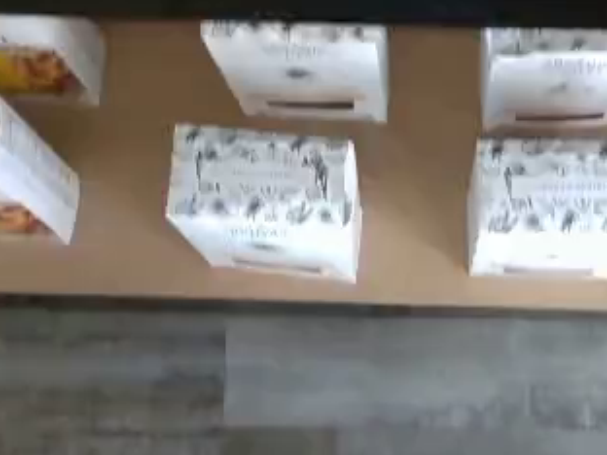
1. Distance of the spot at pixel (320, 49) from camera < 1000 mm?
yep
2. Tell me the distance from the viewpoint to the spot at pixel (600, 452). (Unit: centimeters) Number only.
97.4
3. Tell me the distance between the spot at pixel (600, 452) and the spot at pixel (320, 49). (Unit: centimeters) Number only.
42.0
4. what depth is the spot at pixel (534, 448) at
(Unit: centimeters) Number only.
98.0
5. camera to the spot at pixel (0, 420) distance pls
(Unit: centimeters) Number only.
103.3
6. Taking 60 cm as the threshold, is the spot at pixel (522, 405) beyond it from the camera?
yep
